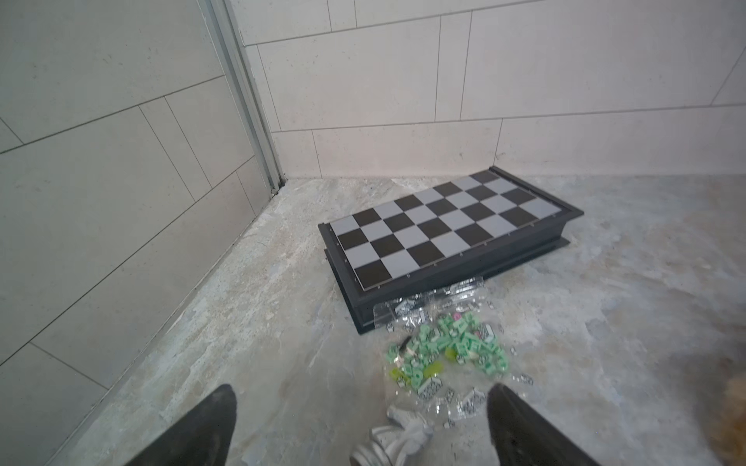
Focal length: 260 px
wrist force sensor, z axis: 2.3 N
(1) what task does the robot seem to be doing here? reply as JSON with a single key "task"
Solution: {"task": "picking up or handling items on a countertop, exact goal unclear"}
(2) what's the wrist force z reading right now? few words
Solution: 2.3 N
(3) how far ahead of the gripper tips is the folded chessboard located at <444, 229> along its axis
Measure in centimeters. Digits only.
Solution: 19
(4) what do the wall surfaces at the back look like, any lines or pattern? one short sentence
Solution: They're pale grey panels or tiles divided by thin dark lines.
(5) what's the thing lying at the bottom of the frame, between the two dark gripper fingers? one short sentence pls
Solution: It's a crumpled or twisted whitish-grey item, possibly cloth or plastic.
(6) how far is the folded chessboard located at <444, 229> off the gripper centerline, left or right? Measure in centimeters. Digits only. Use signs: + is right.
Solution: 9
